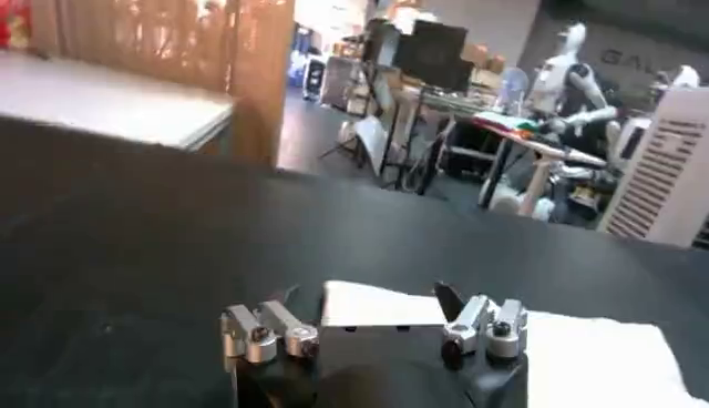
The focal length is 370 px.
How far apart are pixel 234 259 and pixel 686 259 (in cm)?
71.3

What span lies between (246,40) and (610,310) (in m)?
1.105

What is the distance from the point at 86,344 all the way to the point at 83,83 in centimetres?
90.2

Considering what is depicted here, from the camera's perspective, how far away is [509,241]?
527 millimetres

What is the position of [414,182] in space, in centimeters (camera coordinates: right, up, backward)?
(50.3, 17.5, -292.6)

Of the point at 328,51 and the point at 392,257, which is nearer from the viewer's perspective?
the point at 392,257

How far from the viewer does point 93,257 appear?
0.312 metres

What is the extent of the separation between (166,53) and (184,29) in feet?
0.317

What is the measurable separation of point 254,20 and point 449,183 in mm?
2861

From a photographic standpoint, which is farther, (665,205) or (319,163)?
(319,163)

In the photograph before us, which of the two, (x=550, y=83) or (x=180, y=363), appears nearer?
(x=180, y=363)

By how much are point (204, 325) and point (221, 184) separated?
27.2cm

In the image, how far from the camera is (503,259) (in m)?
0.468

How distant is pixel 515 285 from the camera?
0.414 m

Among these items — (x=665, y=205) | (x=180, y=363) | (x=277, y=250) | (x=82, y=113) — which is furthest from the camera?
(x=665, y=205)

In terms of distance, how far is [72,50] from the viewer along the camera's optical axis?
1146mm

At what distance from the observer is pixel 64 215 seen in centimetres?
36.2

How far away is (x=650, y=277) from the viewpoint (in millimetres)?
510

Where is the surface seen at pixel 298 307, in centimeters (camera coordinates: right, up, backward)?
(-4.5, -8.8, -31.0)

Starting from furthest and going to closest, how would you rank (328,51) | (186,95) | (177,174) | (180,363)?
(328,51), (186,95), (177,174), (180,363)

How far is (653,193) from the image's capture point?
1356 mm

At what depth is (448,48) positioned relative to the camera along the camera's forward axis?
241.8 centimetres

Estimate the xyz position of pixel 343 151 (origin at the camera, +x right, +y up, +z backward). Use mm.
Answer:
(-85, 574, -3978)
